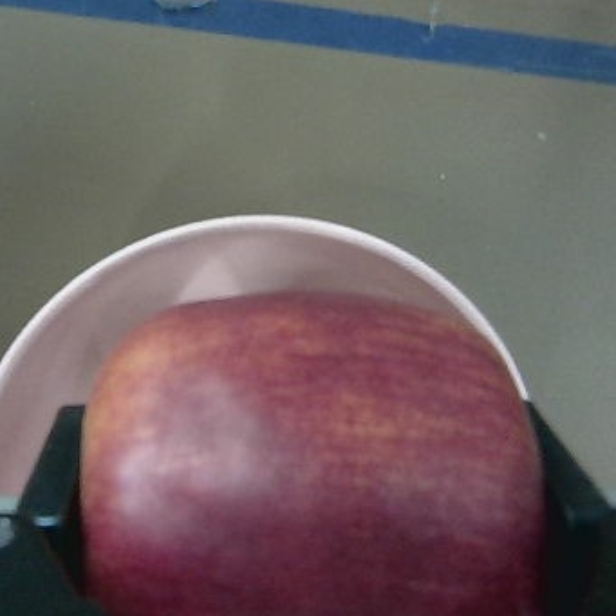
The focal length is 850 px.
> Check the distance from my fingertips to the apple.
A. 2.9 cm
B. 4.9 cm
B.
